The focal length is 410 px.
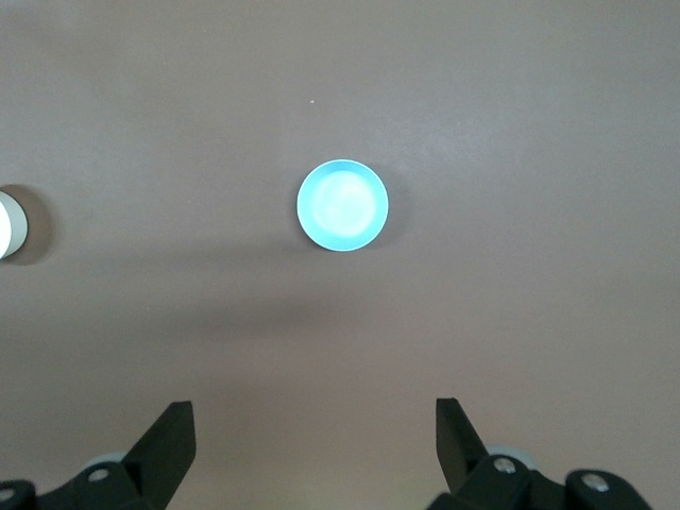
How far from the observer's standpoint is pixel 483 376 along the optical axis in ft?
2.018

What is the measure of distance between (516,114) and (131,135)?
0.538m

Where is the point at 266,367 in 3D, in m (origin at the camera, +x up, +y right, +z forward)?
(-0.169, -0.117, 0.630)

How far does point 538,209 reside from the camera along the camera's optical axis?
0.571 m

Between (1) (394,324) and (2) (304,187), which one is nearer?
(2) (304,187)

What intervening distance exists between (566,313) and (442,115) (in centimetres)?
33.6

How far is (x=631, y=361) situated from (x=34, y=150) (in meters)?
0.927

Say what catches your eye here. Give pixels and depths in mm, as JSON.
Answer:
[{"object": "blue bowl", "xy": [342, 205], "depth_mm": 576}, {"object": "white bowl", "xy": [9, 224], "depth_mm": 554}]

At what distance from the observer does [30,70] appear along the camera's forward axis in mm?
573

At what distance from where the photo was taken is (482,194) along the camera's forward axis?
0.572 m

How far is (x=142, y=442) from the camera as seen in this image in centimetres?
11.9

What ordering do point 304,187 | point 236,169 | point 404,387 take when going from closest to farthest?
point 304,187, point 236,169, point 404,387

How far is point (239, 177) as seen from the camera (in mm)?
586

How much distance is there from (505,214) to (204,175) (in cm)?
42.9

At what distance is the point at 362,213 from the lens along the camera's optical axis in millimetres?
575

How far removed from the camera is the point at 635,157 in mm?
552

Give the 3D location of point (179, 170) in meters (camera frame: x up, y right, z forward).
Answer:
(0.124, -0.235, 0.588)

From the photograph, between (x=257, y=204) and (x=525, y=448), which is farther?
(x=525, y=448)
